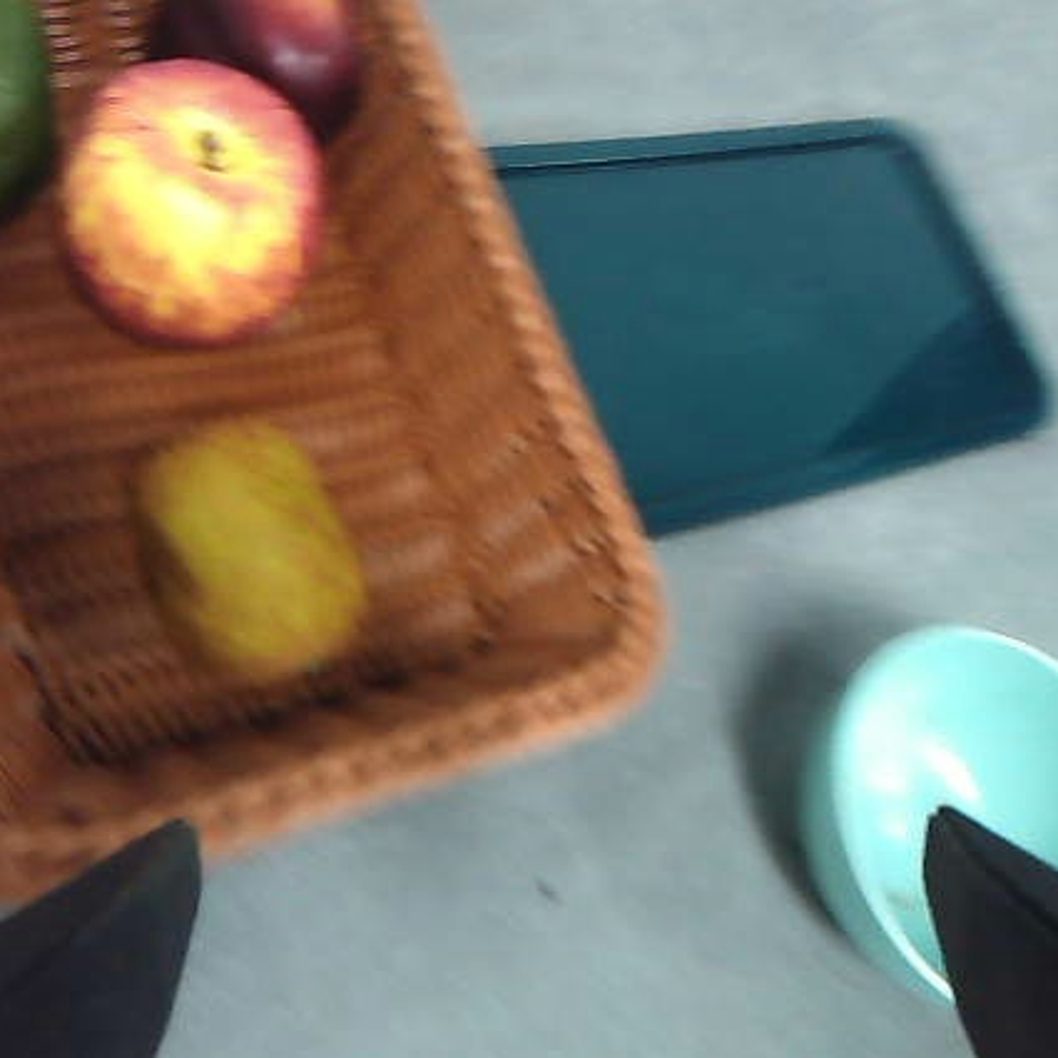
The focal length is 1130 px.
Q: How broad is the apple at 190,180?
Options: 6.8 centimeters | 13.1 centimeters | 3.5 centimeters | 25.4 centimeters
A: 6.8 centimeters
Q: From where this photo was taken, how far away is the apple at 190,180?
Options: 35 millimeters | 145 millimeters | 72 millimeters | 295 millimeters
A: 295 millimeters
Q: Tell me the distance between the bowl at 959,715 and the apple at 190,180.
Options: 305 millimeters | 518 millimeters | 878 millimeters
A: 305 millimeters
